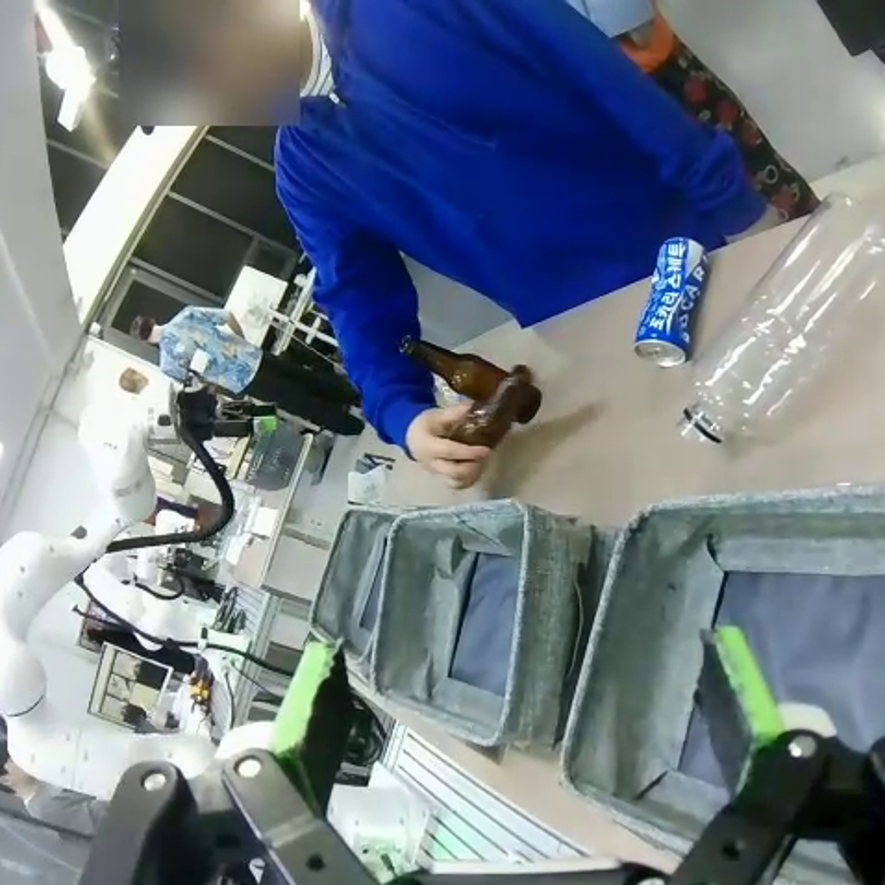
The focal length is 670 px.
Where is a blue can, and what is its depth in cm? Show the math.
Position in the image: (682, 267)
Edges: (650, 296), (695, 307)
Apparent size = sqrt((695 - 650)^2 + (307 - 296)^2) = 46 px
Physical size ≈ 4.6 cm
Distance = focal length * physical size / apparent size = 670 * 4.6 / 46 = 67.0 cm
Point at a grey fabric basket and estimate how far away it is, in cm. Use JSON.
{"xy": [434, 545], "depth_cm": 81.9}
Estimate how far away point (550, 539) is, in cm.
57.2
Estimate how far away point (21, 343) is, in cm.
390.2
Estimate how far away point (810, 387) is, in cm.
49.9
